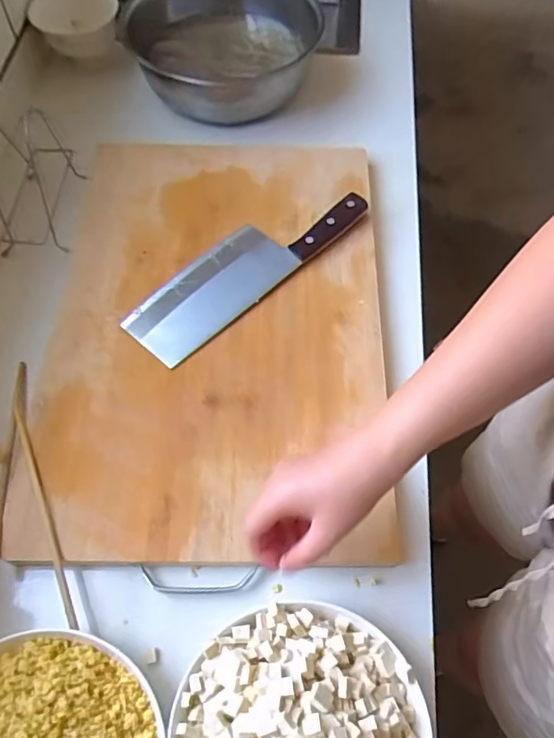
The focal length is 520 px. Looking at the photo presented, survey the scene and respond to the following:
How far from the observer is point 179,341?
1.932ft

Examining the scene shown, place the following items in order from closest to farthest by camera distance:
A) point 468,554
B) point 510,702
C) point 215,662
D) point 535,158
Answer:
point 215,662
point 510,702
point 468,554
point 535,158

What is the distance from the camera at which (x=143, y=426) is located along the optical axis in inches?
20.71

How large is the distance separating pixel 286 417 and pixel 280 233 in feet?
0.81

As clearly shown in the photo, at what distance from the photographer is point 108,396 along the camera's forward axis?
1.769 ft

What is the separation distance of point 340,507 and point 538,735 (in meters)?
0.34

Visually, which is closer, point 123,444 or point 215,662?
point 215,662

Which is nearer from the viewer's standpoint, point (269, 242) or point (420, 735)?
point (420, 735)

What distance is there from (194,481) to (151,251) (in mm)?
299

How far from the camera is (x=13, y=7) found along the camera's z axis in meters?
0.80

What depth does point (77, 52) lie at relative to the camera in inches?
32.98

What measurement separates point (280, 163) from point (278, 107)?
4.82 inches

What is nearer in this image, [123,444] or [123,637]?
[123,637]

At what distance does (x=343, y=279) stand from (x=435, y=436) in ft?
1.03

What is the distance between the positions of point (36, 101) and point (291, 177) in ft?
1.33

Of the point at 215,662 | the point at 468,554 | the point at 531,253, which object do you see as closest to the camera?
the point at 531,253

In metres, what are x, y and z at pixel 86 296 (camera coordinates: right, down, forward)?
(-0.214, -0.077, 0.617)

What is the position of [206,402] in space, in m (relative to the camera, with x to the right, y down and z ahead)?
(-0.072, 0.038, 0.543)

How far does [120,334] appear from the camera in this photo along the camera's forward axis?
1.908 feet

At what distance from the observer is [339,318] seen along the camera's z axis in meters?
0.60

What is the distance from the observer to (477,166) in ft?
6.04

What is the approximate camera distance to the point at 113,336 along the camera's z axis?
0.58 meters

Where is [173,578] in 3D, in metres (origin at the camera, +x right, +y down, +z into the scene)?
(-0.096, 0.194, 0.462)
